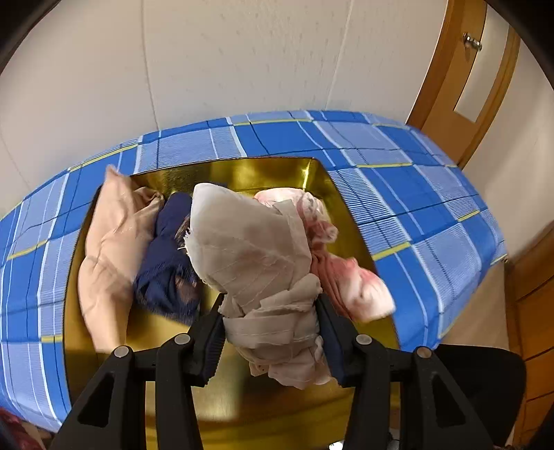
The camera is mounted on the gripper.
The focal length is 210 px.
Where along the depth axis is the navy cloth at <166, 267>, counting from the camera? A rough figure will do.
It's about 16 centimeters away.
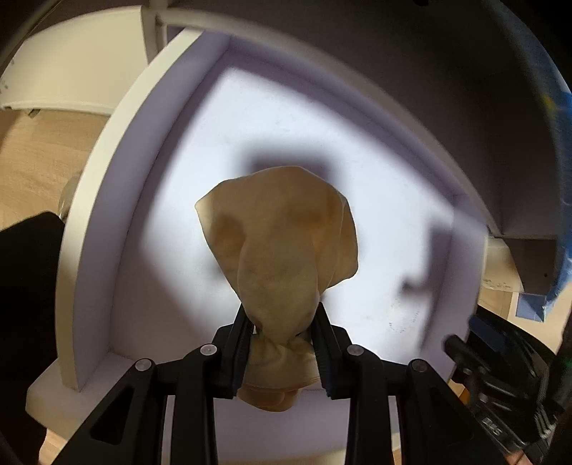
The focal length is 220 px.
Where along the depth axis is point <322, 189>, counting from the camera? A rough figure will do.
It's about 9 centimeters away.
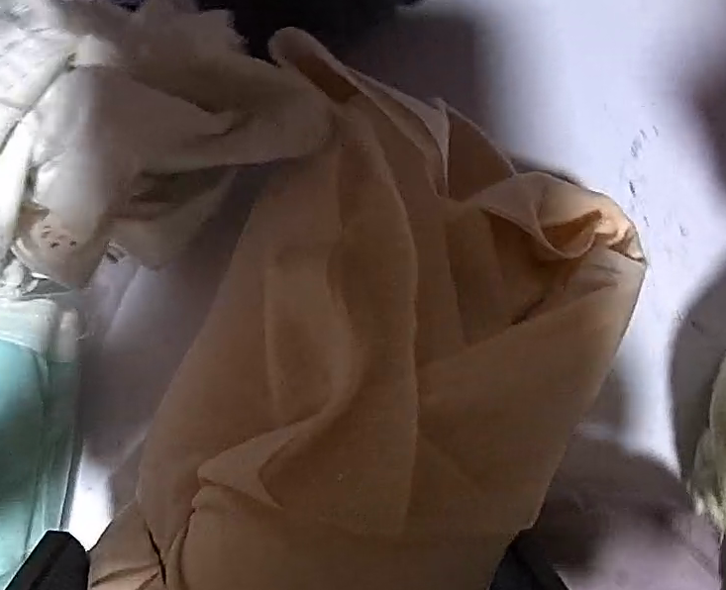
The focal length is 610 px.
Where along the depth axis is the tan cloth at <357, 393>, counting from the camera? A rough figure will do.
It's about 8 centimeters away.
